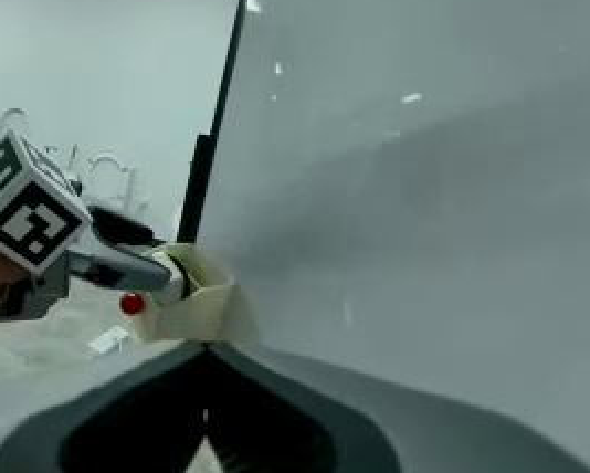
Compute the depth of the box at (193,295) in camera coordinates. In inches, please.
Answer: 15.0 in.
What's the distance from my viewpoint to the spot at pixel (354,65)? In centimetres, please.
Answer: 29.8 cm.
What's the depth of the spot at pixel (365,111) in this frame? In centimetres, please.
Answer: 29.6 cm.
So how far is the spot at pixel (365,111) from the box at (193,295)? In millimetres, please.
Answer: 272 mm.
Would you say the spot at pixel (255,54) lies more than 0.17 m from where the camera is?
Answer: Yep.
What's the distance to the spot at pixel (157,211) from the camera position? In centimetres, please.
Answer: 263.4 cm.
